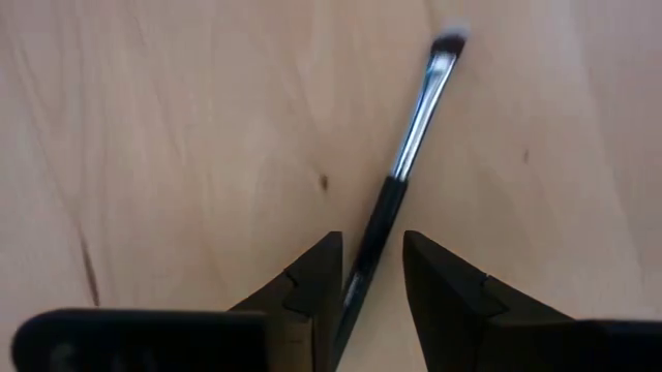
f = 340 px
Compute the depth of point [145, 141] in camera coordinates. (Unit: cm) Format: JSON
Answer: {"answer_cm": 11}
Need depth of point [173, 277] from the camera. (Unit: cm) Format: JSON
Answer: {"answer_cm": 11}
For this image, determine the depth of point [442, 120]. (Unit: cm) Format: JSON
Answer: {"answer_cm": 11}
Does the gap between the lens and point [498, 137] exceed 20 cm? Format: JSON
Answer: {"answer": false}
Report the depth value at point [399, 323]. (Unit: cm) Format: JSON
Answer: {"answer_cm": 11}
